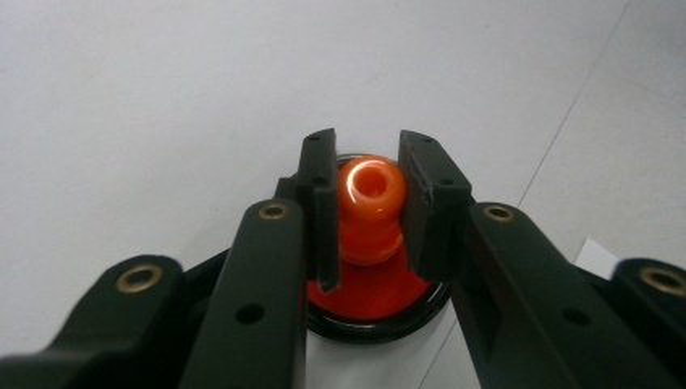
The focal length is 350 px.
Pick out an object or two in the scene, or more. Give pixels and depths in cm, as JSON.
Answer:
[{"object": "orange knob", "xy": [369, 201], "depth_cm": 9.6}, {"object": "red disc", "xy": [381, 295], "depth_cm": 10.9}]

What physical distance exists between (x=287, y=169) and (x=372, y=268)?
59 millimetres

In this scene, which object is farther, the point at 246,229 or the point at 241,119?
the point at 241,119

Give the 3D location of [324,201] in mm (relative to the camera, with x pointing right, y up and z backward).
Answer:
(-4, -2, -76)

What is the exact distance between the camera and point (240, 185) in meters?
0.139

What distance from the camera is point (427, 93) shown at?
17.0 cm

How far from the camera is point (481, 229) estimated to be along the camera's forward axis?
0.220ft

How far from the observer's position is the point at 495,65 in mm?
182

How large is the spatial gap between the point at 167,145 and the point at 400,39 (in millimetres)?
129

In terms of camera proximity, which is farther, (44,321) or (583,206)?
(583,206)

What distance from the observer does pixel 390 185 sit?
0.320 feet

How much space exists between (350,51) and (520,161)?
0.099 meters

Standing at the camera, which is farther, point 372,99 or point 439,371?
point 372,99

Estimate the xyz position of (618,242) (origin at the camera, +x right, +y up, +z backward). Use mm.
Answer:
(107, -18, -135)

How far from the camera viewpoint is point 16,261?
120 millimetres

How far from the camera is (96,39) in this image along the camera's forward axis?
178mm

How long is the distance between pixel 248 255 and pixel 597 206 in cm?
14.5

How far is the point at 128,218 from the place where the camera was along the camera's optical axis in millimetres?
130
